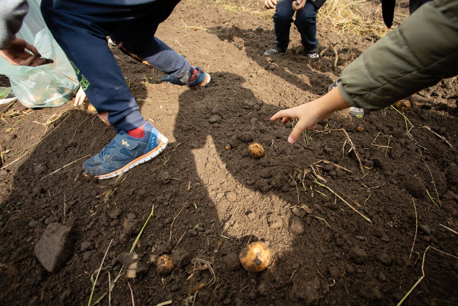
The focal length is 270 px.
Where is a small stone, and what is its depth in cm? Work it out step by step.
Position in the image: (55, 246)
Edge pixels: (46, 269), (62, 225)
Apparent span = sqrt((62 - 46)^2 + (269 - 225)^2) = 47 px
Physical span: about 9.1 cm
Depth = focal length * physical span / apparent span = 270 * 9.1 / 47 = 52.3 cm
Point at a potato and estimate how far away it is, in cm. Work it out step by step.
Position in the image: (255, 257)
Edge pixels: (243, 267), (267, 247)
Apparent span = sqrt((267 - 243)^2 + (267 - 247)^2) = 31 px
Physical span: about 5.5 cm
Depth = focal length * physical span / apparent span = 270 * 5.5 / 31 = 47.9 cm
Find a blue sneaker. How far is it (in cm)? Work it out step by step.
Position in the image: (126, 153)
Edge pixels: (83, 173), (164, 136)
Apparent span = sqrt((164 - 83)^2 + (173 - 136)^2) = 89 px
Physical span: about 21.7 cm
Depth = focal length * physical span / apparent span = 270 * 21.7 / 89 = 65.8 cm
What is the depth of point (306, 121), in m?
0.454
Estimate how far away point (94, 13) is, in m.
0.523
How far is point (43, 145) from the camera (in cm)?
75.4
